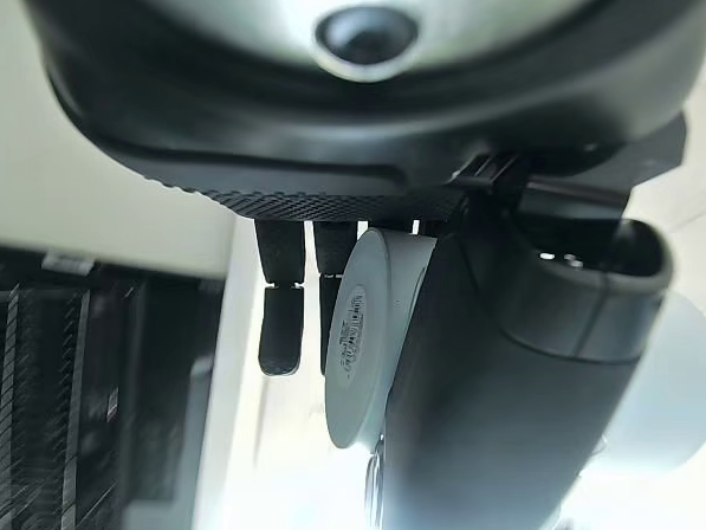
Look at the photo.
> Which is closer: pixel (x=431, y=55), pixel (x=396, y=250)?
Pixel (x=431, y=55).
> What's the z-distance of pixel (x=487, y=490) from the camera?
6.0 centimetres.
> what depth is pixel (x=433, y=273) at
6.3 centimetres.
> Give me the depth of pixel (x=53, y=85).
5.5 centimetres.
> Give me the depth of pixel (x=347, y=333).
11.1 centimetres.
